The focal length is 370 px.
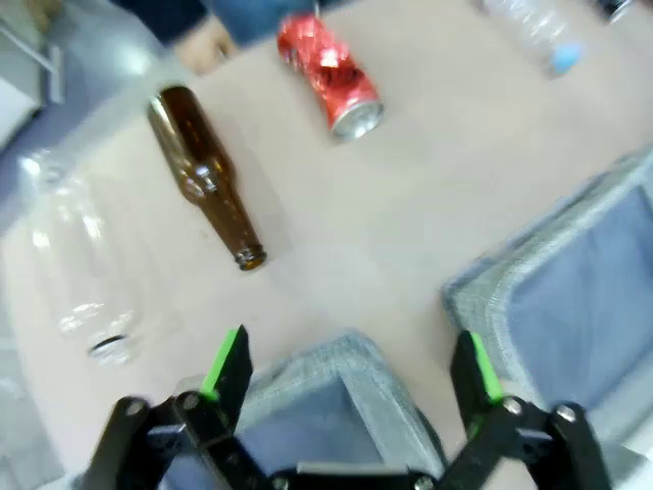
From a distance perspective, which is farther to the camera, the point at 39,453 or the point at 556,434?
the point at 39,453

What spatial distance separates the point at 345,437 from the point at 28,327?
320 millimetres

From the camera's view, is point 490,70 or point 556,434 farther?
point 490,70

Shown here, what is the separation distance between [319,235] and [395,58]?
192mm

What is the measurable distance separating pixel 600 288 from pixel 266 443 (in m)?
0.315

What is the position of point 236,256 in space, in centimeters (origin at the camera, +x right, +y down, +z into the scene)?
(-6.3, 0.3, 27.9)

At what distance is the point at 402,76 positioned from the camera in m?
0.319

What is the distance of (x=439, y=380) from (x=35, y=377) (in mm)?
377

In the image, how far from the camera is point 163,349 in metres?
0.280

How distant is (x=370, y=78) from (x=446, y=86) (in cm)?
7.4

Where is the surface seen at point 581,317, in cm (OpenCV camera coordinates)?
(23.2, 5.7, 26.6)

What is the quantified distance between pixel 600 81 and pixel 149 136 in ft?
1.602

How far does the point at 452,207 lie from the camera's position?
11.56 inches

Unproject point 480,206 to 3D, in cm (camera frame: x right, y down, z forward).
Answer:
(13.7, -3.9, 29.2)

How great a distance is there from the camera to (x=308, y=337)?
0.278 metres

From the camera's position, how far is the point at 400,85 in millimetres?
318

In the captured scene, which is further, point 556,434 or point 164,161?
point 164,161

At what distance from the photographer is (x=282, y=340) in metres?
0.278

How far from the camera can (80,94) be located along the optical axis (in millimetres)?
1045

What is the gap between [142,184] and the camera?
0.308m

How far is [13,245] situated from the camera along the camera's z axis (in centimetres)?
30.2
